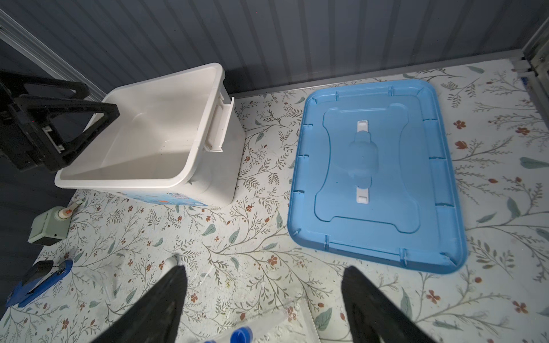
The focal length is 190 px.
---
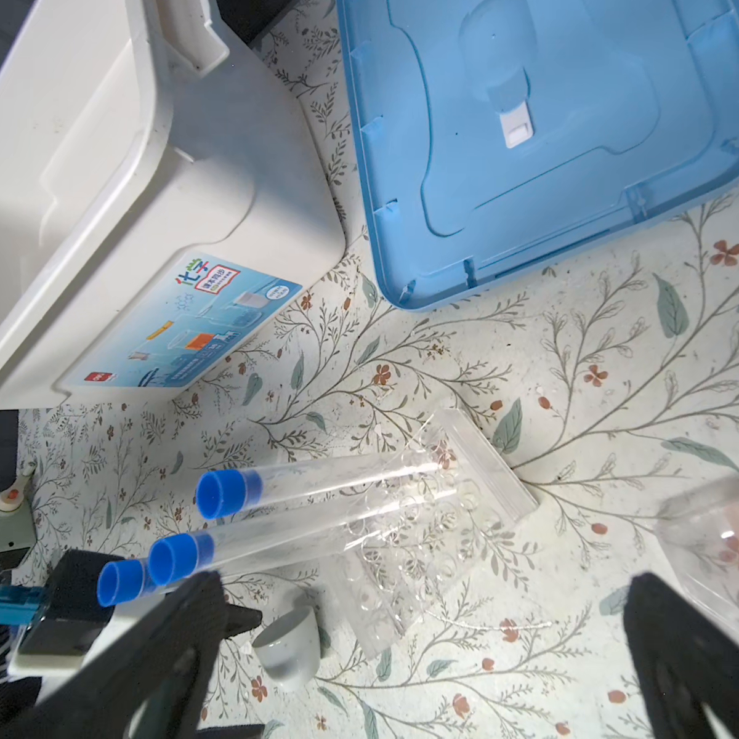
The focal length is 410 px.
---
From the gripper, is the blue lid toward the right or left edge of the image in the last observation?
right
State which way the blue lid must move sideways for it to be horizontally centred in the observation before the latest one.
left
